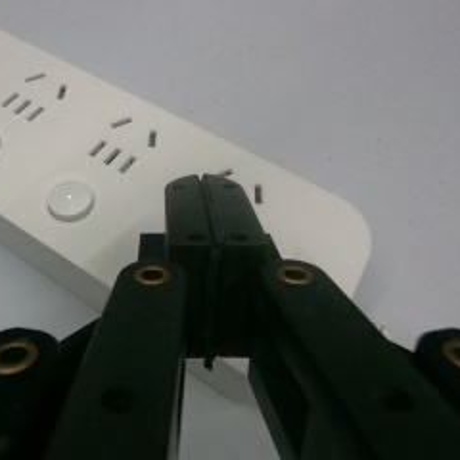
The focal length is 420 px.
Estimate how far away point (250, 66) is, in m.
0.213
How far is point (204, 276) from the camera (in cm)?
8.6
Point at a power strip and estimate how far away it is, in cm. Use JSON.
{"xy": [45, 152], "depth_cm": 14.5}
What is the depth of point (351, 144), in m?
0.187
